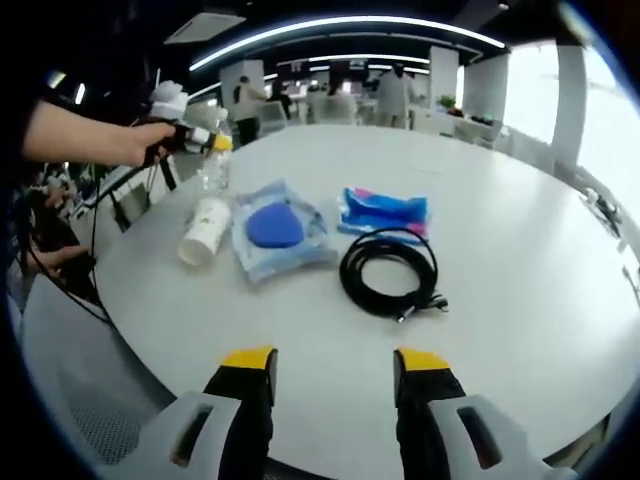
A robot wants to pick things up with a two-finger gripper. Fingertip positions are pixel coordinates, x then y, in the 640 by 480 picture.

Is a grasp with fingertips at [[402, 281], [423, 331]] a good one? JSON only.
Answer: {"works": true}

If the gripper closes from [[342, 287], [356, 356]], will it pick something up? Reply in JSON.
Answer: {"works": false, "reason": "slips"}

